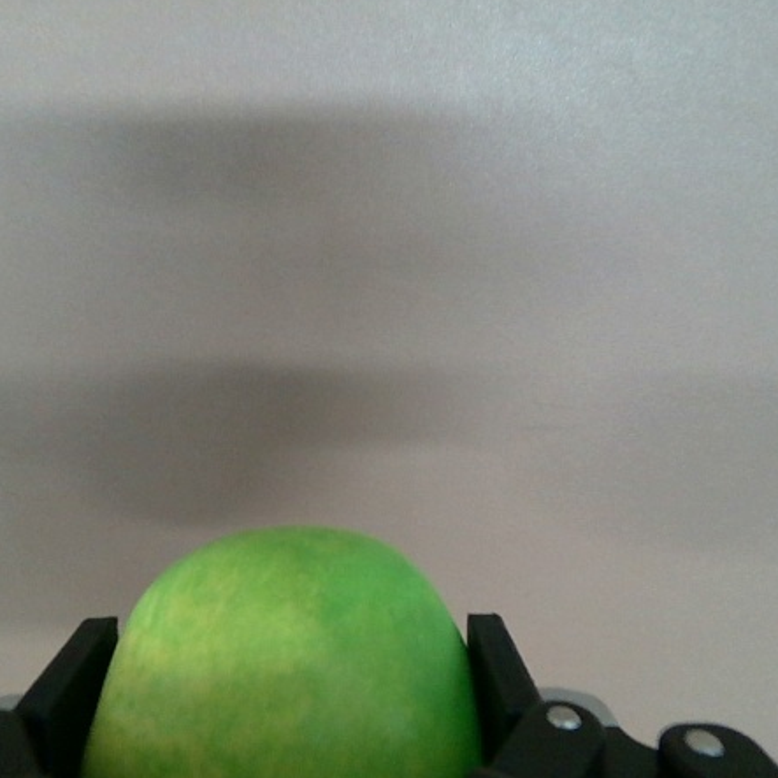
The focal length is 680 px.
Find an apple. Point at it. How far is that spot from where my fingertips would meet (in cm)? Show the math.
Where the fingertips would meet: at (292, 634), depth: about 16.4 cm
Apple: at (288, 669), depth: about 11.4 cm
Ahead = object depth - fingertip depth = 11.4 - 16.4 = -5.0 cm
Right of the fingertips: about 0.3 cm
Down from the fingertips: about -1.2 cm
Distance = sqrt(ahead^2 + right^2 + down^2) = sqrt((-5.0)^2 + 0.3^2 + (-1.2)^2) = 5.2 cm
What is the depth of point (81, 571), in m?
0.34
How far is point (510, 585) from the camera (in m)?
0.32
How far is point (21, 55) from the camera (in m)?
0.25
